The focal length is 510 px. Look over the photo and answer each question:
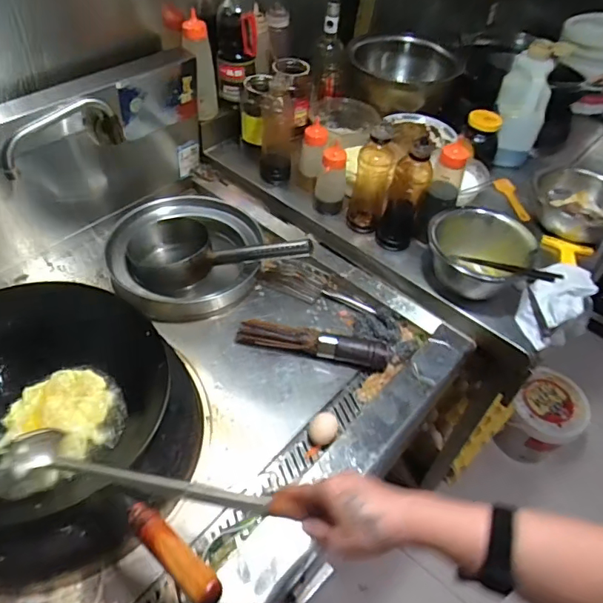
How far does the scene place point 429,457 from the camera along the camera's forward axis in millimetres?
1309

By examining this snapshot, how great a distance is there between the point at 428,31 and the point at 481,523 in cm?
165.1

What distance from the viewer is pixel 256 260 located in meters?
1.008

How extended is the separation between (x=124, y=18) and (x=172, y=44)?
0.283m

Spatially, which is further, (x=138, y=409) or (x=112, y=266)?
(x=112, y=266)

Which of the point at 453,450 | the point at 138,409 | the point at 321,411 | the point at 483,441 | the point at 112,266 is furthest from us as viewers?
the point at 483,441

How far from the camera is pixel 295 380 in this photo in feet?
2.946

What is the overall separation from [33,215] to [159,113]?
421mm

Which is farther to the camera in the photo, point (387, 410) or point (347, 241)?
point (347, 241)

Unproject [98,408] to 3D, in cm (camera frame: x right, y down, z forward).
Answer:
(-30.3, 16.0, 76.6)

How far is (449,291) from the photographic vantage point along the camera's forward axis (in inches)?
36.61

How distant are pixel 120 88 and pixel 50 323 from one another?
437mm

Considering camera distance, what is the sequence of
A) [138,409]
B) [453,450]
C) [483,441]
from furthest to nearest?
[483,441]
[453,450]
[138,409]

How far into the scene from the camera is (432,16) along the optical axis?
1623mm

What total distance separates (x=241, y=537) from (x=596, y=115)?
1.459m

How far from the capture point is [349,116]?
1220 millimetres

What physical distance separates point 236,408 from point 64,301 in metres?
0.327

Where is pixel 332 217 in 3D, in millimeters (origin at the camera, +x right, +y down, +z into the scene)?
(64, -176, 1073)

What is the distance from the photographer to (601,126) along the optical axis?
143.1 centimetres

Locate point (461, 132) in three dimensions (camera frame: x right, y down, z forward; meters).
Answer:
(0.360, -0.378, 1.150)

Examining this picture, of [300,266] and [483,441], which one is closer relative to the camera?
[300,266]

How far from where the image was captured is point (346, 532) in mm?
457

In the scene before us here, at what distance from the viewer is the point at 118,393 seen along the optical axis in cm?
79.6
